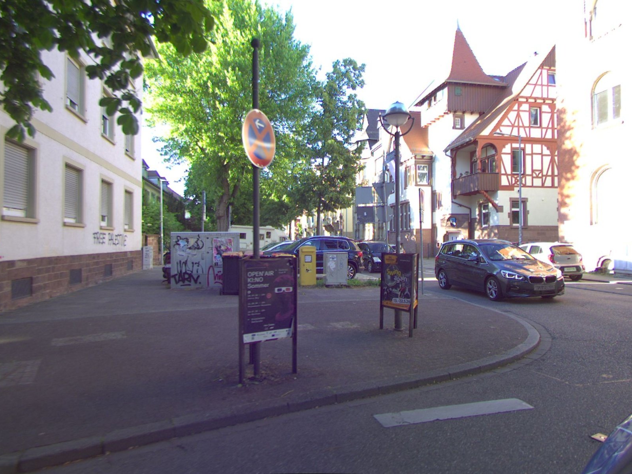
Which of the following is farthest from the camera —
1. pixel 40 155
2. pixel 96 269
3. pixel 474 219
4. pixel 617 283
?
pixel 474 219

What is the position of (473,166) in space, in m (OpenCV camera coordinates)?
(13.09, -5.61, 32.47)

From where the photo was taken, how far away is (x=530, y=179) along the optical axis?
96.9ft

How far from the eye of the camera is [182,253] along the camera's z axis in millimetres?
11599

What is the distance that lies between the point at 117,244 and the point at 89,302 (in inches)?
266

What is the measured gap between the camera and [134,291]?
416 inches

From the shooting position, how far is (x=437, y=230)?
116 feet

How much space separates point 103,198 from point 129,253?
3.08 meters

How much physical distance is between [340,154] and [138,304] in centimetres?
1693

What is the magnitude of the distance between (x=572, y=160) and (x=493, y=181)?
1049 centimetres

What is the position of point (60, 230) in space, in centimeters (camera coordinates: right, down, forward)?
(-661, -17, 1013)

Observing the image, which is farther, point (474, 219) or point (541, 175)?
point (474, 219)

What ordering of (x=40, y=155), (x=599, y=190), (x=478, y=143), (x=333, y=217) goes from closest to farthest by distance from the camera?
(x=40, y=155), (x=599, y=190), (x=478, y=143), (x=333, y=217)

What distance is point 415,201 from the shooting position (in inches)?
1391

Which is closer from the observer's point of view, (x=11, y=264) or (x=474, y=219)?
(x=11, y=264)

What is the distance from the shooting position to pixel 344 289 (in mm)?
11813

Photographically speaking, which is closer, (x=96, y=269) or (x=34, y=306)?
(x=34, y=306)

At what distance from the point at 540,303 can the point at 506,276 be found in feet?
3.74

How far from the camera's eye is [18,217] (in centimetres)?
808

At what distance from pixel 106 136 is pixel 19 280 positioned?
7114mm

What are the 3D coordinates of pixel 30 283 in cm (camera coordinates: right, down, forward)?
(-627, 99, 861)

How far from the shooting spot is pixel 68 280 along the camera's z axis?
10505mm

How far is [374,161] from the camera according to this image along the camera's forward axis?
4558 cm
